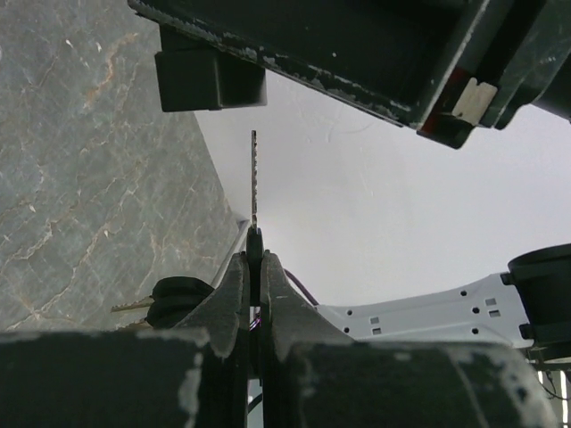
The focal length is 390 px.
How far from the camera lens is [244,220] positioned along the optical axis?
0.73 meters

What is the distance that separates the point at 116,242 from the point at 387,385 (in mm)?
372

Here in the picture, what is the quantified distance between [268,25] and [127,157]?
1.167ft

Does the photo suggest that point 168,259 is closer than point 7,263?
No

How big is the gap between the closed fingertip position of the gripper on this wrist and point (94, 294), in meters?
0.23

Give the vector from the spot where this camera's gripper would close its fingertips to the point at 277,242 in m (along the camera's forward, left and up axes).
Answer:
(0.598, 0.007, -0.037)

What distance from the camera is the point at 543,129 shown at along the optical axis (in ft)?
1.98

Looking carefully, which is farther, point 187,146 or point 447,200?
point 447,200

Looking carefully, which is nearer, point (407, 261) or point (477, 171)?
point (477, 171)

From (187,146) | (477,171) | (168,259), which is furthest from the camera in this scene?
(477,171)

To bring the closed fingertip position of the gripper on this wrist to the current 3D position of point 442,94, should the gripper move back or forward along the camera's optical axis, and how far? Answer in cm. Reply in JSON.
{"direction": "back", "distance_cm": 5.4}

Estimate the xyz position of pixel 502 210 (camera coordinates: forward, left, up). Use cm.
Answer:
(66.9, -36.4, 0.5)

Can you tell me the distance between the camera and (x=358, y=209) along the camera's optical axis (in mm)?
697

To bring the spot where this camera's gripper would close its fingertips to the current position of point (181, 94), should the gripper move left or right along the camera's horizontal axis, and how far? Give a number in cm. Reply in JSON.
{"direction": "left", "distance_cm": 1.8}

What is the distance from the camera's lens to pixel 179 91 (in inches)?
4.26

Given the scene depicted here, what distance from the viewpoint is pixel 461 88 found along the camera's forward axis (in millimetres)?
92

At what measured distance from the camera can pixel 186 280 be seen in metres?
0.15

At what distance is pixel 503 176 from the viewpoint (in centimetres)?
64.2

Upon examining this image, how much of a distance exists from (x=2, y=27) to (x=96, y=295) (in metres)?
0.23

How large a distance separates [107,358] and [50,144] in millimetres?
337

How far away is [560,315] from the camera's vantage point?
332 mm

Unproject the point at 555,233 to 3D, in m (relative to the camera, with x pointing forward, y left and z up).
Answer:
(0.679, -0.457, -0.033)

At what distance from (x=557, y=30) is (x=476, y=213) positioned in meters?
0.65

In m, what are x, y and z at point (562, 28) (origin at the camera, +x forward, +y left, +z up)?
(0.085, -0.058, 0.039)

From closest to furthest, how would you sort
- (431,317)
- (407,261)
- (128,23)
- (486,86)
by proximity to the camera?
1. (486,86)
2. (431,317)
3. (128,23)
4. (407,261)

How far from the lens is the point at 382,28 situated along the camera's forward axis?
3.51 inches

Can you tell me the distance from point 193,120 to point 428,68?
1.800 feet
